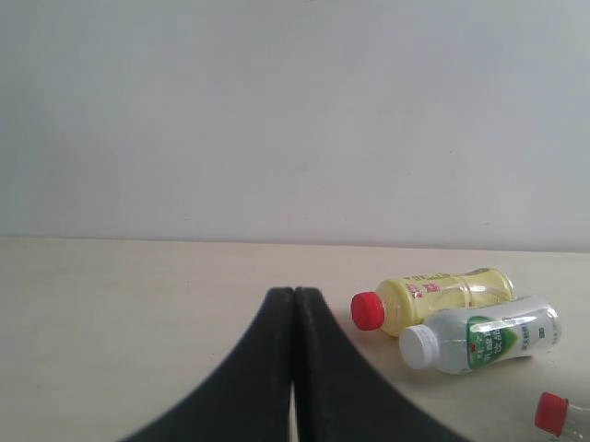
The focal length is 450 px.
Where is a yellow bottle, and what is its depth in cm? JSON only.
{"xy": [400, 304], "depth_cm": 48.9}
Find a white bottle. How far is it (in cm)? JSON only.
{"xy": [457, 341], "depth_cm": 43.6}
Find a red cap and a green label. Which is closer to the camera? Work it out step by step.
Red cap: pixel (367, 310), depth ≈ 49.1 cm
Green label: pixel (490, 341), depth ≈ 44.6 cm
Compare the depths: 44.6 < 49.1
Closer to the camera: green label
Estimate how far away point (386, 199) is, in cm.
73.6
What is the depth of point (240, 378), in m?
0.075
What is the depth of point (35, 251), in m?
0.624
